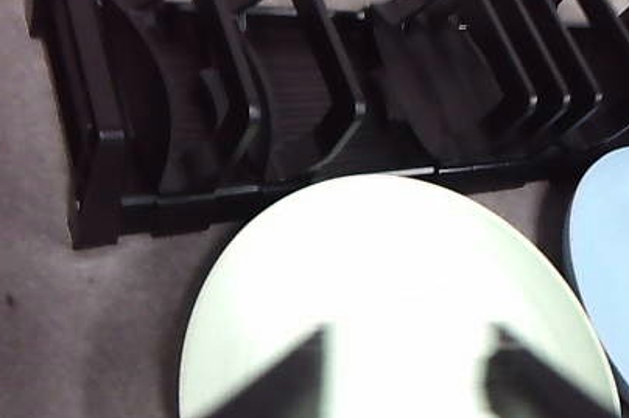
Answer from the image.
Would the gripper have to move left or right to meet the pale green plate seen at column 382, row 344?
left
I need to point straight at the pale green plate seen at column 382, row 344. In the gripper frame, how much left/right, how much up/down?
left by 1.3 centimetres / down by 10.2 centimetres
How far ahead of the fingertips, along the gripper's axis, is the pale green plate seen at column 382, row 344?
16.6 centimetres
